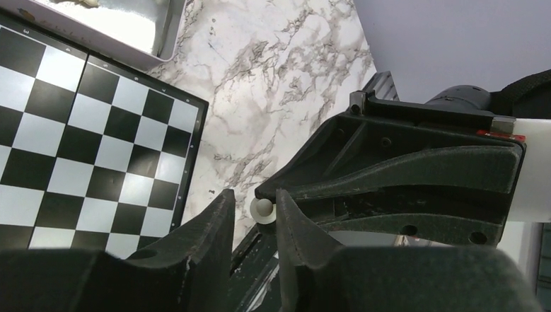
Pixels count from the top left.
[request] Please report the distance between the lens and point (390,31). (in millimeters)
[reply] 698
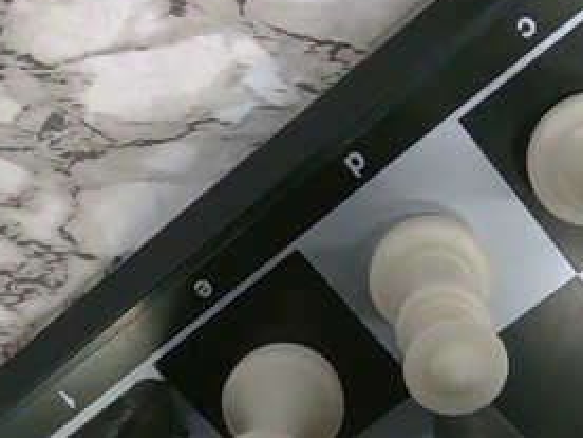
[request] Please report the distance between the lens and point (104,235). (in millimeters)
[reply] 164
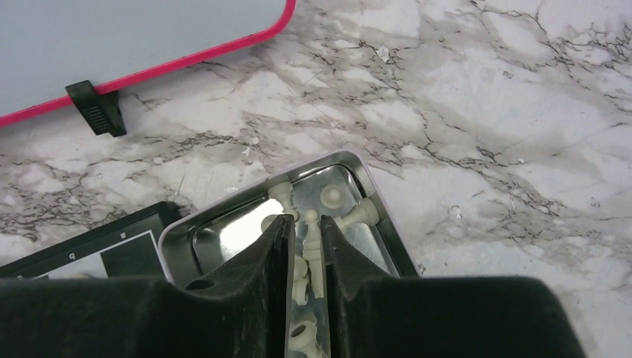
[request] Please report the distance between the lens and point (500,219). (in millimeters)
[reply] 217
